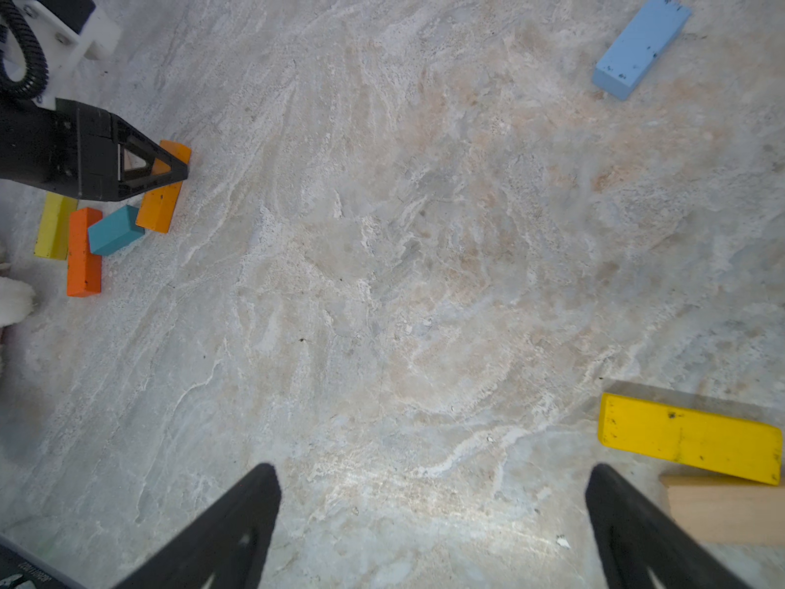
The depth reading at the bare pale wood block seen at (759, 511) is 19 cm.
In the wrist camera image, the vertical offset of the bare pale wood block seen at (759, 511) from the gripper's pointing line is 10 cm down.
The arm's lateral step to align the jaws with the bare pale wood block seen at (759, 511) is 19 cm to the right.
